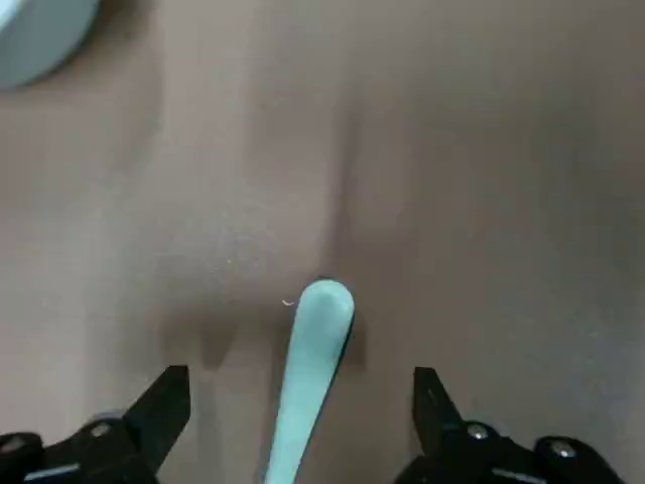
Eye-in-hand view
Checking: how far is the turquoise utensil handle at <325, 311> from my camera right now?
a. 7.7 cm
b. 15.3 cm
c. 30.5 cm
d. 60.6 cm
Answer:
b
